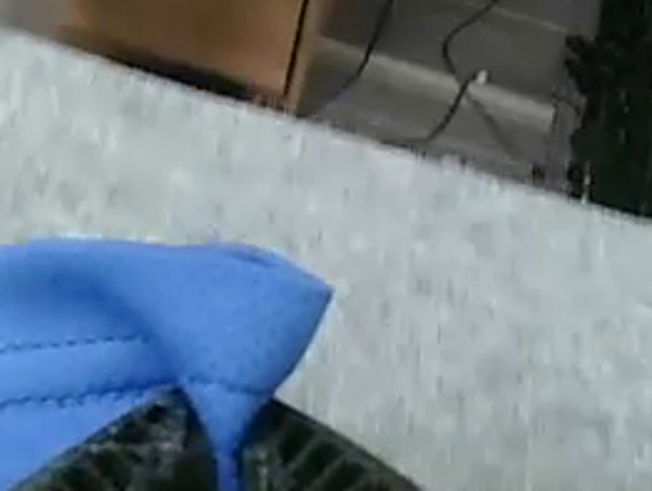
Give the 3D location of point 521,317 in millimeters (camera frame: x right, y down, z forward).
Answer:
(52, 19, 306)

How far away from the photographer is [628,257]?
0.321 meters

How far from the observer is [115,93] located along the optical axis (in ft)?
1.073

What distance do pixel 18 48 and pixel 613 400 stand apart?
19.5 cm

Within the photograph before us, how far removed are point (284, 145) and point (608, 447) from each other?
120mm

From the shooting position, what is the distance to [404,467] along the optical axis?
27.9 cm

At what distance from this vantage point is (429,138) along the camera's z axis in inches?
45.00

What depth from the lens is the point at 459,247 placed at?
0.316 metres

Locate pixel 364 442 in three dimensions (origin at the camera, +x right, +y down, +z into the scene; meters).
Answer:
(0.009, 0.049, 0.281)

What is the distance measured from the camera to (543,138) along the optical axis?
1161 millimetres

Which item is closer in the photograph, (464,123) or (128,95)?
(128,95)

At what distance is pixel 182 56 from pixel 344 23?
8.79 inches

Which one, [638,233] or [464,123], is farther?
[464,123]

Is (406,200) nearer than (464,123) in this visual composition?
Yes

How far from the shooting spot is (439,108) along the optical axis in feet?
3.821

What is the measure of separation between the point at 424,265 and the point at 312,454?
19.6cm

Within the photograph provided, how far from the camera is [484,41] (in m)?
1.220

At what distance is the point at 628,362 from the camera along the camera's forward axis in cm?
30.2

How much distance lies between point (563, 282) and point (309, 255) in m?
0.070

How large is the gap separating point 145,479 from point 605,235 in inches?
9.22

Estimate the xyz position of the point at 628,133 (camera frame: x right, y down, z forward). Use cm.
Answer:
(27.8, -10.4, 105.7)
